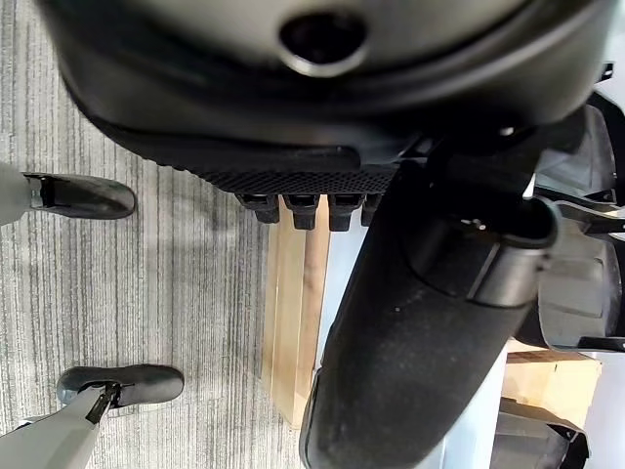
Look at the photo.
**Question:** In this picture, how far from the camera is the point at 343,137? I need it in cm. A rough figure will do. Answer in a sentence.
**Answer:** The distance between the lens and the point at 343,137 is 6 cm.

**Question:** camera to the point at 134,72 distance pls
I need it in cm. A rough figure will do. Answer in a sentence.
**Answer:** Seen from the camera, the point at 134,72 lies at a depth of 5 cm.

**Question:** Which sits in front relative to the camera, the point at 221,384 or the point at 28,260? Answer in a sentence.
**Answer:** In the comparison between the point at 221,384 and the point at 28,260, the closer to the camera is the point at 28,260.

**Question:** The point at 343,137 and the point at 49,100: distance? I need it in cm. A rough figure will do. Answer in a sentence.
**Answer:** Measured point to point, the point at 343,137 and the point at 49,100 are 62 cm apart.

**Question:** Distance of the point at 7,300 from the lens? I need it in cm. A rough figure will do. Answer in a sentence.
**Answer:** From the viewpoint of this photo, the point at 7,300 is 46 cm away.

